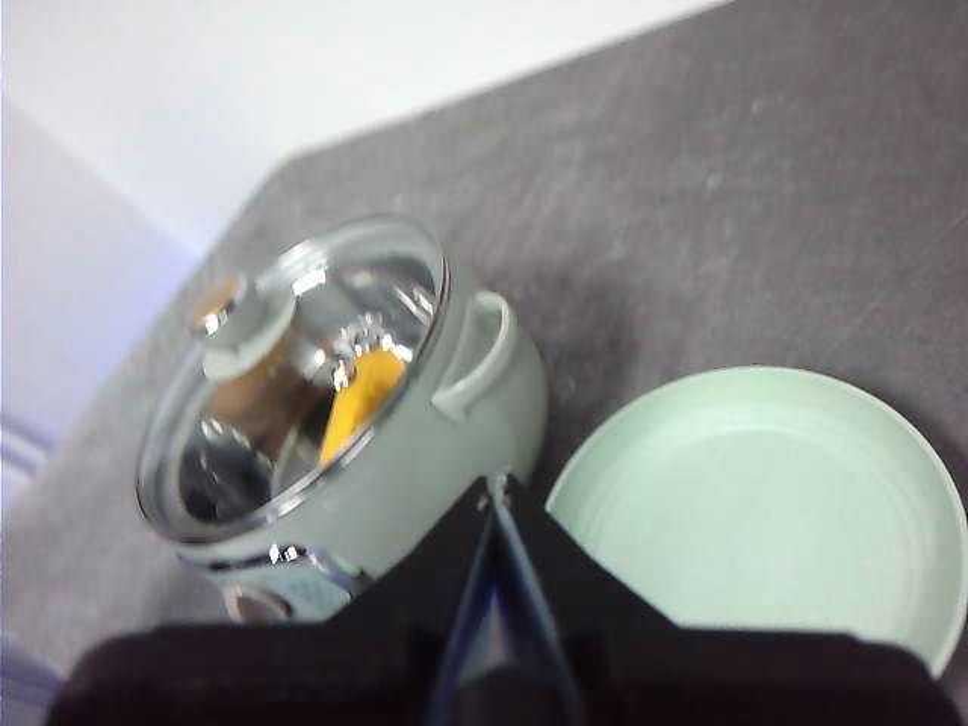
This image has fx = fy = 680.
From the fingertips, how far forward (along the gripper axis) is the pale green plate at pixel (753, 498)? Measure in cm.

18.3cm.

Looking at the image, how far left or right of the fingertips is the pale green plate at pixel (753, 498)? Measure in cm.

13.1cm right.

